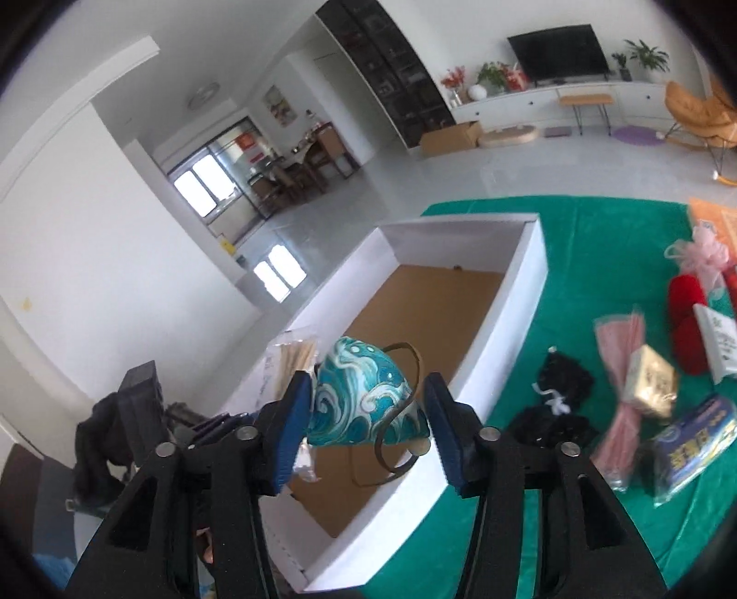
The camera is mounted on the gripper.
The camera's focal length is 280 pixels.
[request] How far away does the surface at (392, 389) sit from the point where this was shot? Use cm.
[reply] Roughly 11.2 cm.
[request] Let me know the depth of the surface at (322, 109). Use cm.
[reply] Roughly 359.3 cm.
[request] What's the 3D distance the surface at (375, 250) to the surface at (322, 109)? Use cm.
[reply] Roughly 427.7 cm.
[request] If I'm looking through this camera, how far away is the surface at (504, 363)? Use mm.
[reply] Roughly 277 mm.
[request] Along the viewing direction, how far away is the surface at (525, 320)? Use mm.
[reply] Roughly 307 mm.
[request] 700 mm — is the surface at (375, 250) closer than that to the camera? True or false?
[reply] True.
